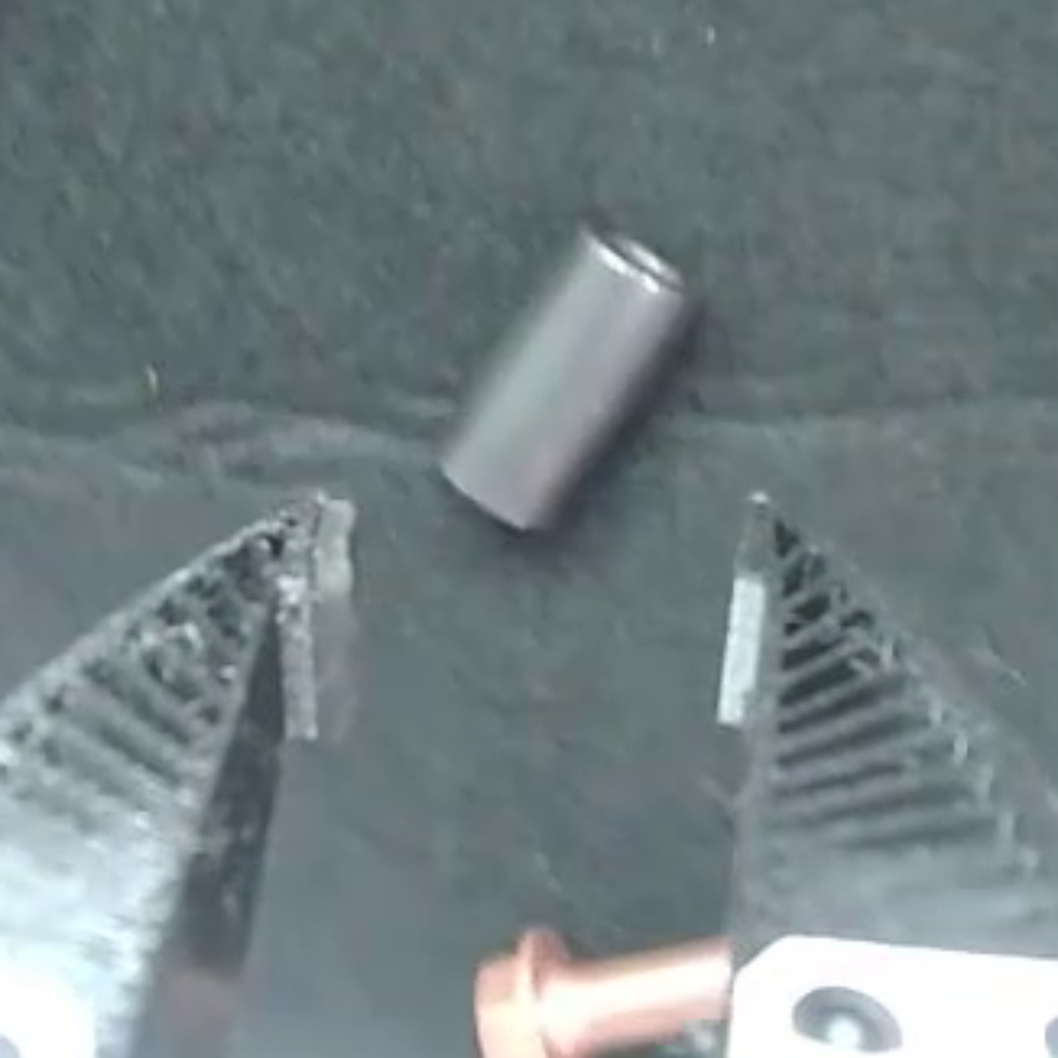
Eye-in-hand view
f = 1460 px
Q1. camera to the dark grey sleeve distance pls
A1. 17.6 centimetres

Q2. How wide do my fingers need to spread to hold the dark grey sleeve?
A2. 1.8 centimetres

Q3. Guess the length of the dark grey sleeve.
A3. 3.7 centimetres

